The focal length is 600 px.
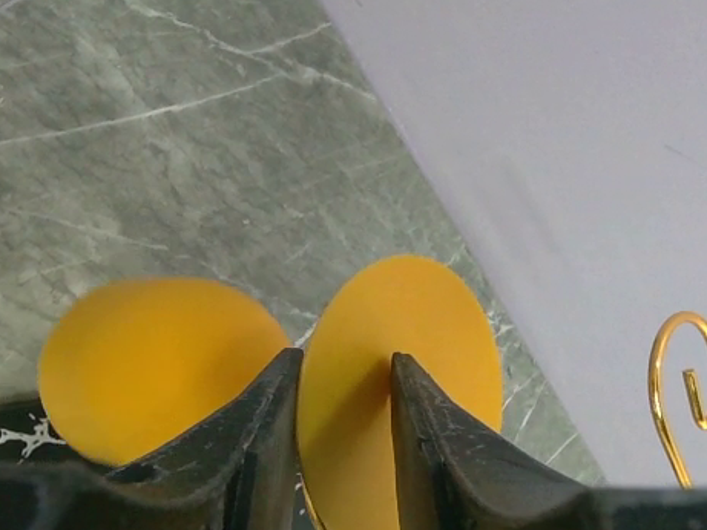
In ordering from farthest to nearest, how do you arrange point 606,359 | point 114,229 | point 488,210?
point 606,359
point 488,210
point 114,229

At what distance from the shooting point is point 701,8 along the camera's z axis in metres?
0.294

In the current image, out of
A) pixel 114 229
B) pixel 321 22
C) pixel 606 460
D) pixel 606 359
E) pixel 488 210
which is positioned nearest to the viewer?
pixel 114 229

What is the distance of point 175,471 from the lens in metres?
0.071

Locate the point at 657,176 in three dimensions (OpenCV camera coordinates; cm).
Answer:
(19.1, -5.5, 37.7)

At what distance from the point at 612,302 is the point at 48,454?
1.380 feet

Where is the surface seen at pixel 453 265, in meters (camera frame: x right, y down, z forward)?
(0.091, 0.001, 0.547)

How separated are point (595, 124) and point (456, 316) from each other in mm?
268

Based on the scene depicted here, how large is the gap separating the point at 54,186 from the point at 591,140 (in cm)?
33.3

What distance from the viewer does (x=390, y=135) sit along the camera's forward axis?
0.500 metres

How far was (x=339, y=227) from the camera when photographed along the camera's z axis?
47.2 centimetres

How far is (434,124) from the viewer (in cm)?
47.6

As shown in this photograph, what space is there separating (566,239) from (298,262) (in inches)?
8.28

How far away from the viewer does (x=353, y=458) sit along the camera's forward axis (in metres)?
0.139

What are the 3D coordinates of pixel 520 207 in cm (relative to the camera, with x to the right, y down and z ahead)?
(13.3, -4.5, 48.0)

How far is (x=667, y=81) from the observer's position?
331 millimetres

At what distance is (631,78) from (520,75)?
0.072 meters

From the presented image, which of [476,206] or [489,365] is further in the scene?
[476,206]

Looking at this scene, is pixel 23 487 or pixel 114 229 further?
pixel 114 229

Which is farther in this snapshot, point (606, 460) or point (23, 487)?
point (606, 460)

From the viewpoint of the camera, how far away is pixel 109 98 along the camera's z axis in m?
0.369

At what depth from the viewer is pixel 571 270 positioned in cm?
49.2

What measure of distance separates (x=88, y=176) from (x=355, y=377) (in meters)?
0.284
